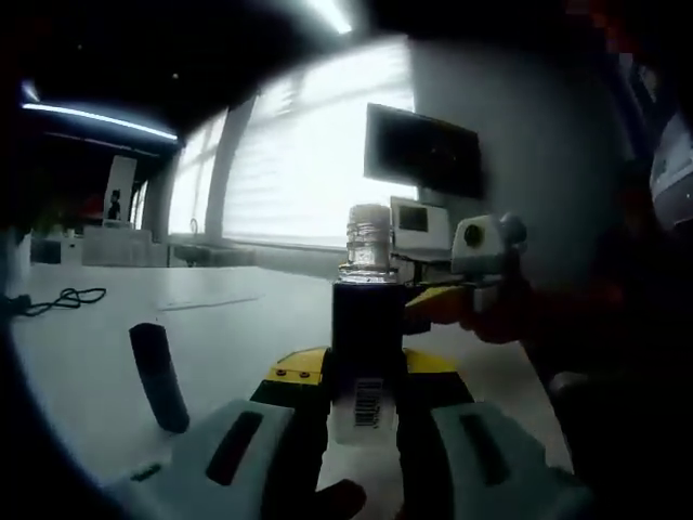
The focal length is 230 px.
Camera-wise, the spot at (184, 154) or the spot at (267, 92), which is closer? spot at (267, 92)
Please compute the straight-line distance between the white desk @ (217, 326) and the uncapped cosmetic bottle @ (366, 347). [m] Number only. 0.33
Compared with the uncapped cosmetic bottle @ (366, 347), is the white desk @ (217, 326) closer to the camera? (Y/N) N
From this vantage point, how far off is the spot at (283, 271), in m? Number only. 1.68
